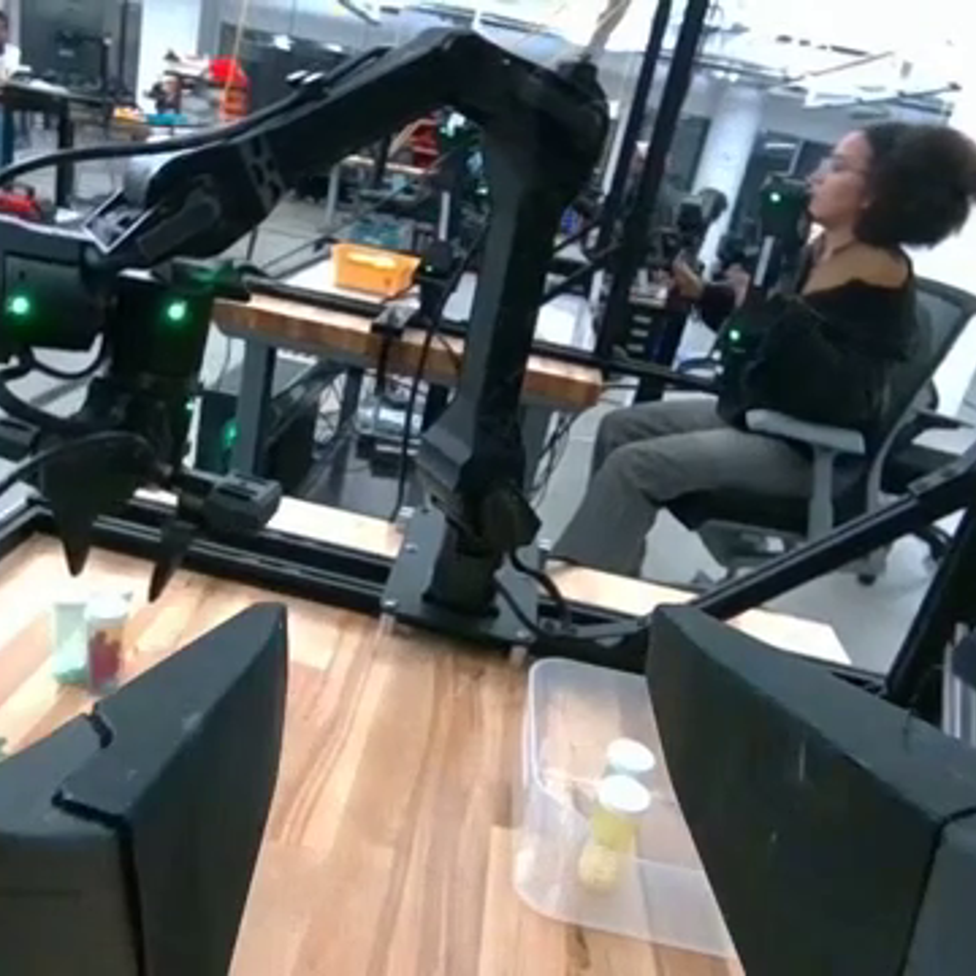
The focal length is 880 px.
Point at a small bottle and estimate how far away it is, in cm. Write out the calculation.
Position in the image: (624, 798)
Edge pixels: (599, 891), (628, 776)
Size in the image = √((628 − 599)² + (891 − 776)²) = 119 px
Real size ≈ 6.2 cm
Distance = focal length × real size ÷ size in the image = 880 × 6.2 ÷ 119 = 45.8 cm
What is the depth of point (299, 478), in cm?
242.3
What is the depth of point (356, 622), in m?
0.693
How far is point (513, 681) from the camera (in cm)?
65.6
